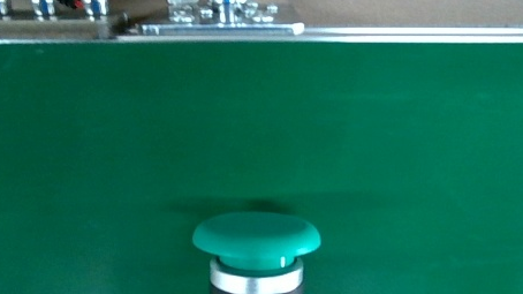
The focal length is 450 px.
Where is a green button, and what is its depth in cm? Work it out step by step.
Pixel: (250, 241)
Edges: (194, 241), (319, 241)
Apparent size = 319 - 194 = 125 px
Real size ~ 3.9 cm
Depth = focal length * real size / apparent size = 450 * 3.9 / 125 = 14.0 cm
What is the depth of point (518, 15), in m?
0.197
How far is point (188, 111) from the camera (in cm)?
14.0
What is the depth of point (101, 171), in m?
0.149
